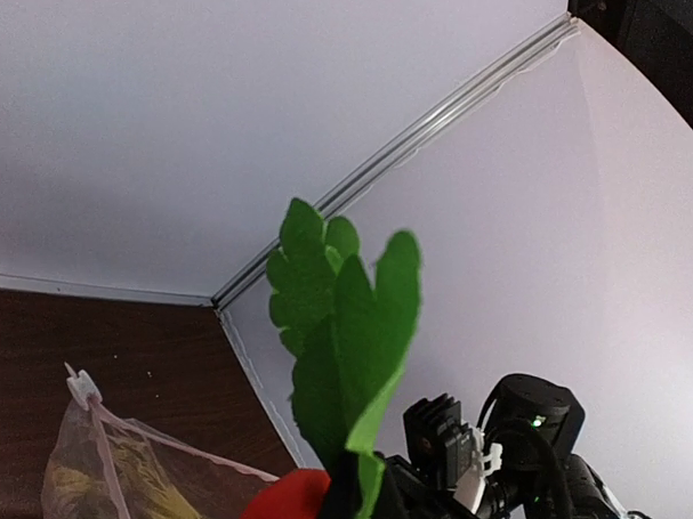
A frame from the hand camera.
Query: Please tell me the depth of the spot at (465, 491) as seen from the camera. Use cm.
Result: 20.1
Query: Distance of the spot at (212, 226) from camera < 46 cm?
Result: no
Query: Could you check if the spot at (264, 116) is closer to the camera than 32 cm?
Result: no
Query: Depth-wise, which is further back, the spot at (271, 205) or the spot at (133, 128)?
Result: spot at (271, 205)
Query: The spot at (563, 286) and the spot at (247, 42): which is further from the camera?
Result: spot at (563, 286)
